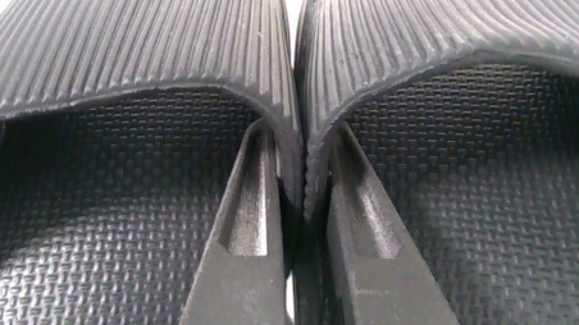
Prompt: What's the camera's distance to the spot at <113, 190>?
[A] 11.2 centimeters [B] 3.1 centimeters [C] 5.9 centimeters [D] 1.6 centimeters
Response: [A] 11.2 centimeters

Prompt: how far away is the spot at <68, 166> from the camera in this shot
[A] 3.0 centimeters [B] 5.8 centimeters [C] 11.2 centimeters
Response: [C] 11.2 centimeters

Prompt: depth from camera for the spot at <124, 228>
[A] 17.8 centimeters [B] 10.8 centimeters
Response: [B] 10.8 centimeters

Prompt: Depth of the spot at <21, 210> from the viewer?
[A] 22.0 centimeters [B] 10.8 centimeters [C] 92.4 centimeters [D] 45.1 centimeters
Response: [B] 10.8 centimeters

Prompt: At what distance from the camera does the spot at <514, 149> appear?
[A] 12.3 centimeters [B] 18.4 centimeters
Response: [A] 12.3 centimeters

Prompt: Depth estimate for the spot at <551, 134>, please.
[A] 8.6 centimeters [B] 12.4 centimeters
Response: [B] 12.4 centimeters

